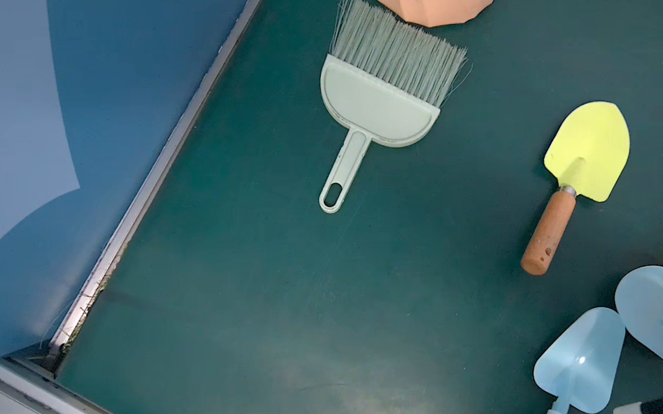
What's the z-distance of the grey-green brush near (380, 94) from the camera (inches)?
Roughly 14.1 inches
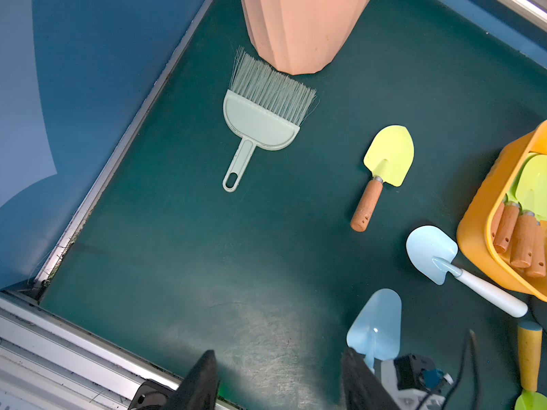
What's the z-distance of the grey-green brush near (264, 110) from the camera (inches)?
Roughly 13.9 inches
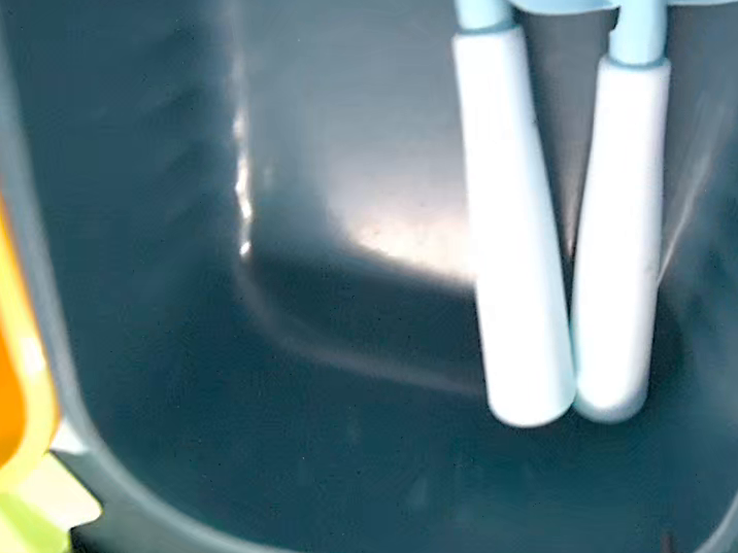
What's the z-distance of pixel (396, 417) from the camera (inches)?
Roughly 8.7 inches
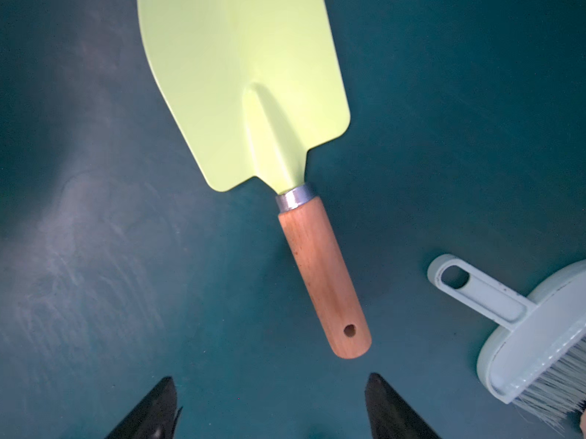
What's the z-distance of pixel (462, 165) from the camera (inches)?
Roughly 5.9 inches
